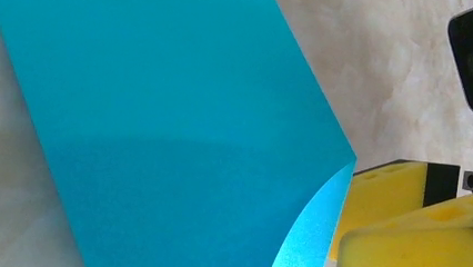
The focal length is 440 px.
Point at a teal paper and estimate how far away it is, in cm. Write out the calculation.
Location: (199, 152)
Edge pixels: (49, 164), (310, 69)
Size in pixels = √((310 − 49)² + (164 − 69)²) = 278 px
Actual size ≈ 9.3 cm
Distance = focal length × actual size / size in pixels = 440 × 9.3 / 278 = 14.7 cm
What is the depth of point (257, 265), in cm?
13.4
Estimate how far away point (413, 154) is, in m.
0.339
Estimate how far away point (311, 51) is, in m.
0.246
